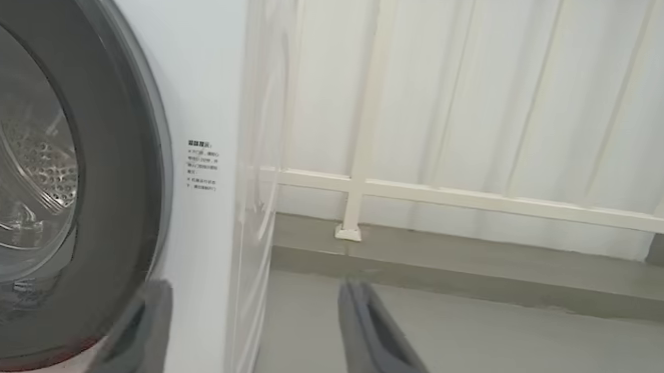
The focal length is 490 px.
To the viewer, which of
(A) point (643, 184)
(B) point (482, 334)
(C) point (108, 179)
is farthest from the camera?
(A) point (643, 184)

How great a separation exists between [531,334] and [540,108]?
1.842 feet

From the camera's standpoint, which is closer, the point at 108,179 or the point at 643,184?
the point at 108,179

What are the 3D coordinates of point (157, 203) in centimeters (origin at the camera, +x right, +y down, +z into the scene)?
(-15.6, 1.5, 42.4)

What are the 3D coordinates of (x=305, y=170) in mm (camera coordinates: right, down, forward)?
(-77, -45, 1413)

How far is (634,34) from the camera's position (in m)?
1.37

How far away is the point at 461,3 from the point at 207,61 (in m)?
1.05

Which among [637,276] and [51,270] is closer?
[51,270]

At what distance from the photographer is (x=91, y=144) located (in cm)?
41.6

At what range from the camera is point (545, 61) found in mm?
1330

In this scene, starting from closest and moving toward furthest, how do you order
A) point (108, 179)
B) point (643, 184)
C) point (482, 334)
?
1. point (108, 179)
2. point (482, 334)
3. point (643, 184)

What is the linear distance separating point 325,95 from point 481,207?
519 mm

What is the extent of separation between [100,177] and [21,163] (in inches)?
5.97

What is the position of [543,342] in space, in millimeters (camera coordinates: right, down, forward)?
(475, 360, 1203)

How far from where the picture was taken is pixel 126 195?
1.379ft

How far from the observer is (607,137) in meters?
1.37

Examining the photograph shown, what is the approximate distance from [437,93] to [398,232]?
43.5cm

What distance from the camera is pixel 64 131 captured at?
1.526ft

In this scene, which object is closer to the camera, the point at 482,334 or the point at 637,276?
the point at 482,334

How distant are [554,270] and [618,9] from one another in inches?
27.35

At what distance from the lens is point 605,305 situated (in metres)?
1.42

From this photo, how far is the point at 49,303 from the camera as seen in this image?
0.47 metres

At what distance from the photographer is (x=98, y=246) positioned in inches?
17.36
